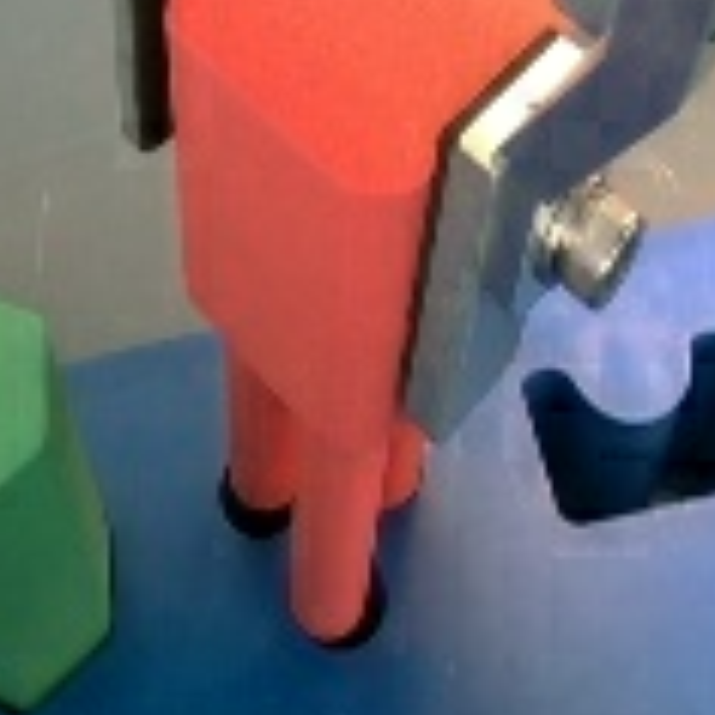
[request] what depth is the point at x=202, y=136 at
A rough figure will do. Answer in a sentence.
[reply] From where the picture was taken, the point at x=202, y=136 is about 13 cm away.
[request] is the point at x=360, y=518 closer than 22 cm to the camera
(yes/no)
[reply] Yes.
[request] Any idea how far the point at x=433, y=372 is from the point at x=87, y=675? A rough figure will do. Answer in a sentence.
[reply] Measured point to point, the point at x=433, y=372 and the point at x=87, y=675 are 10 cm apart.
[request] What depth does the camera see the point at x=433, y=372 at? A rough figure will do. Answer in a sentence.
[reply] The depth of the point at x=433, y=372 is 13 cm.
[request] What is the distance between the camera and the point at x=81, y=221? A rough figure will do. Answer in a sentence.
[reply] Relative to the camera, the point at x=81, y=221 sits at a depth of 32 cm.
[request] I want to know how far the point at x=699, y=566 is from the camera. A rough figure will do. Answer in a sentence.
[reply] The camera is separated from the point at x=699, y=566 by 20 cm.
